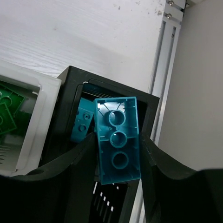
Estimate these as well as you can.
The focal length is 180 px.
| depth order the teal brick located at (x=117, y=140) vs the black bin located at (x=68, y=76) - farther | the black bin |
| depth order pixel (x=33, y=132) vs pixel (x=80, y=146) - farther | pixel (x=33, y=132) |
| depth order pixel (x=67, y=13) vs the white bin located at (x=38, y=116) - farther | pixel (x=67, y=13) |
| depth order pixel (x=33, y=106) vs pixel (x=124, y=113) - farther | pixel (x=33, y=106) |
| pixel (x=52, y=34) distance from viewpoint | 28cm |
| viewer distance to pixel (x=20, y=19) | 27cm |
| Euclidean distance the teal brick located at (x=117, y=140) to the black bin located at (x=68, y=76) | 8cm |
